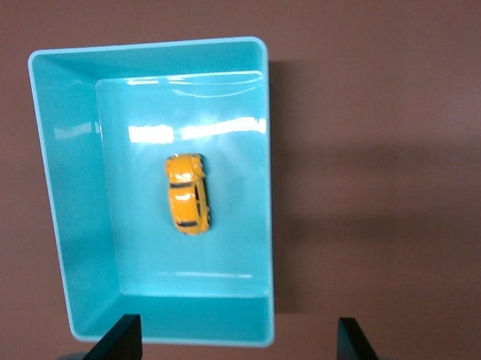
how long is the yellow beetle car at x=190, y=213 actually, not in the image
10.5 centimeters
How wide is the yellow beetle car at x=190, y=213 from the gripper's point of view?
4.6 centimeters
